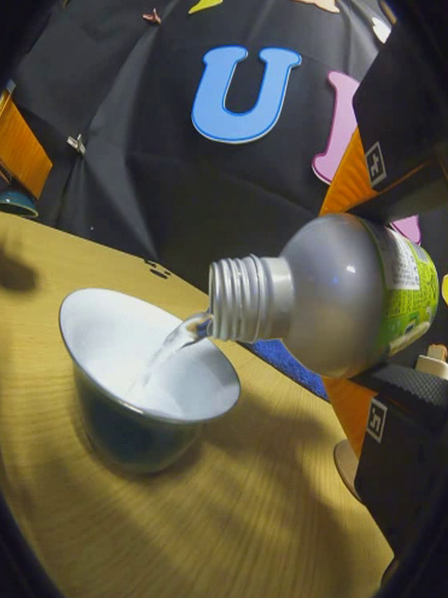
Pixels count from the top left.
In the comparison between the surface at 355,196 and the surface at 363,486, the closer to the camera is the surface at 363,486.
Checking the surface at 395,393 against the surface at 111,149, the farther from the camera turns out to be the surface at 111,149.
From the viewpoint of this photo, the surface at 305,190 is 50.8 centimeters away.
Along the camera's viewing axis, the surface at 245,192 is 62.6 centimeters out.
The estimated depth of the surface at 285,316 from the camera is 9.2 centimeters.
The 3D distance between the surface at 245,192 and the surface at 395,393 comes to 63.3 centimeters.
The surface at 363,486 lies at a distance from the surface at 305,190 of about 55.4 centimeters.
